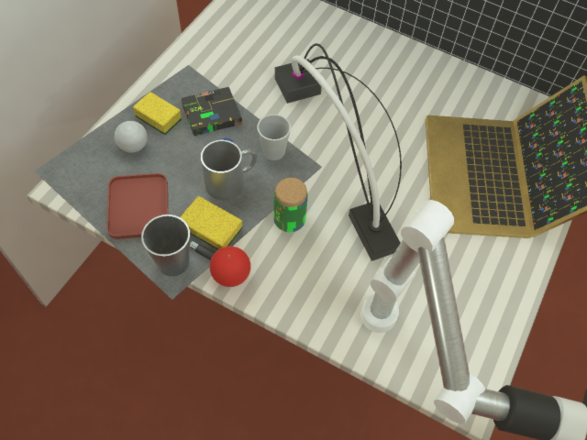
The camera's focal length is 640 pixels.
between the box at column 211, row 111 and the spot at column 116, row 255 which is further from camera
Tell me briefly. the spot at column 116, row 255
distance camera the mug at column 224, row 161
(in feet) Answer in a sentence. That's 4.4 feet.
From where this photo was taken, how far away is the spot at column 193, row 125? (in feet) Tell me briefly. Maybe 4.6 feet.
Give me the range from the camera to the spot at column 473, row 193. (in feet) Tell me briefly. Roughly 4.4 feet.
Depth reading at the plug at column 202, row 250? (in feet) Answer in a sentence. The plug at column 202, row 250 sits about 4.1 feet away.
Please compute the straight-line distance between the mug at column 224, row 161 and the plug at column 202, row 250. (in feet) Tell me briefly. Approximately 0.7 feet.
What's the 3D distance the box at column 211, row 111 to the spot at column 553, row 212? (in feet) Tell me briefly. Best guess: 2.5 feet.
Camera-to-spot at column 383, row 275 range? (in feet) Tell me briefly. 3.4 feet from the camera.
